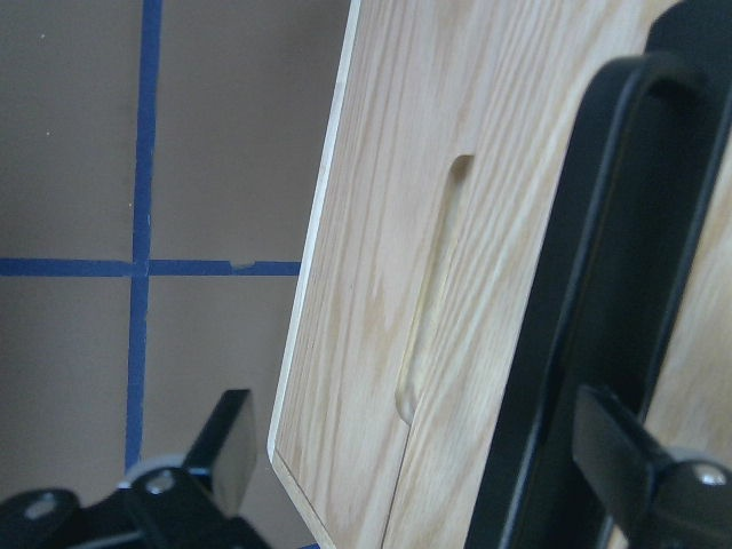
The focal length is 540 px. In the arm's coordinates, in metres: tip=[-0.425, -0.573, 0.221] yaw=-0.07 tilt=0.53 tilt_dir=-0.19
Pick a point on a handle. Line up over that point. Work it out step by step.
Handle: at (595, 287)
Where the gripper would land: (228, 255)
Error right in the picture ≈ 0.034 m
Error up in the picture ≈ 0.038 m (measured parallel to the ground, though from here the point appears below the landing spot)
Picture right, in the arm's axes = (cos(yaw), sin(yaw)) = (cos(-0.07), sin(-0.07)) = (0.998, -0.070)
Picture up, in the arm's axes = (-sin(yaw), cos(yaw)) = (0.070, 0.998)
Move = error right * picture right + error up * picture up = 0.034 * (0.998, -0.070) + 0.038 * (0.070, 0.998) = (0.037, 0.036) m
New position = tip + move = (-0.425, -0.573) + (0.037, 0.036) = (-0.388, -0.537) m
Length of the move = sqrt(0.037^2 + 0.036^2) = 0.052 m
Lined up before the move (within 0.02 m)? 0.052 >= 0.02, so no
